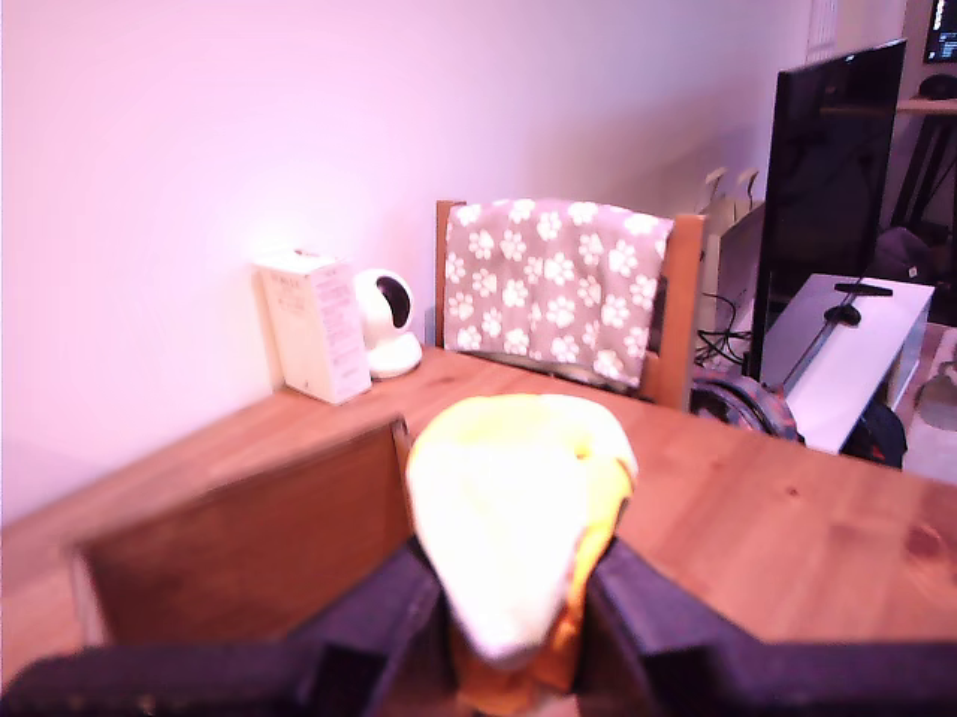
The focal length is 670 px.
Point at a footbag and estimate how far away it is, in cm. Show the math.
Pixel: (516, 516)
Edge pixels: (436, 570), (617, 519)
Apparent size = √((617 − 436)² + (570 − 519)²) = 188 px
Real size ≈ 2.8 cm
Depth = focal length × real size ÷ apparent size = 670 × 2.8 ÷ 188 = 10.0 cm
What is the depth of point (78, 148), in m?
0.525
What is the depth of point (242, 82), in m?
0.611
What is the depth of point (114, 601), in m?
0.293
